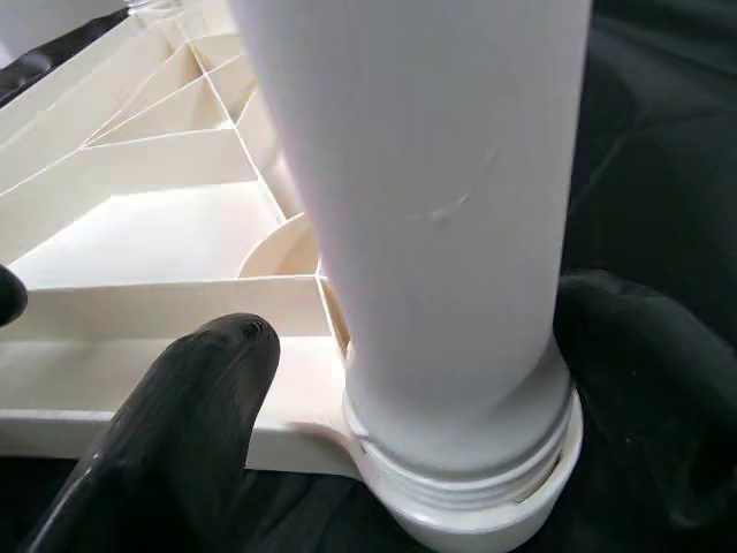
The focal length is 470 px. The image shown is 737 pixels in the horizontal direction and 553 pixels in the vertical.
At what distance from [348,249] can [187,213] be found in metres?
0.21

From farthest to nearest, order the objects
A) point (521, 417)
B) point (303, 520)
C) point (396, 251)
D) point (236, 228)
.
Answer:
point (236, 228), point (303, 520), point (521, 417), point (396, 251)

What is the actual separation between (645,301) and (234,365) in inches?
2.62

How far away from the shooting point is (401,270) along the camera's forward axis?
6.1 cm

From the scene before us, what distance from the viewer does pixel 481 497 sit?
87 millimetres

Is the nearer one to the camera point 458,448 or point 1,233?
point 458,448

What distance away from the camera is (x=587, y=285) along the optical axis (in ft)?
0.28

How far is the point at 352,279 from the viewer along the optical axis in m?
0.07

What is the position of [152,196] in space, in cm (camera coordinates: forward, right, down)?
(26.1, -12.2, -4.1)

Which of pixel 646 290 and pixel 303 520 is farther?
pixel 303 520

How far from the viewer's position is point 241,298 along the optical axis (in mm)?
154

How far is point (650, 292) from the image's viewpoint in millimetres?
78

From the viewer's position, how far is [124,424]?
0.06 metres

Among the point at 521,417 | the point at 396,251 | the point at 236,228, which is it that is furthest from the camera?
the point at 236,228

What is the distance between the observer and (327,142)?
0.178 ft

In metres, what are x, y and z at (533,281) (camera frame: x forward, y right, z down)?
(0.066, 0.023, 0.002)

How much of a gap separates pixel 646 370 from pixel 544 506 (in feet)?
0.13

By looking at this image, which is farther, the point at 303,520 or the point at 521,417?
the point at 303,520

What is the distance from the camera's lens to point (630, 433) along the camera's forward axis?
7.0 centimetres

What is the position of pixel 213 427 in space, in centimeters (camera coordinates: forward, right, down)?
(6.6, -2.2, 2.2)

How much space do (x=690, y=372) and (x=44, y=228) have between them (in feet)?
0.94
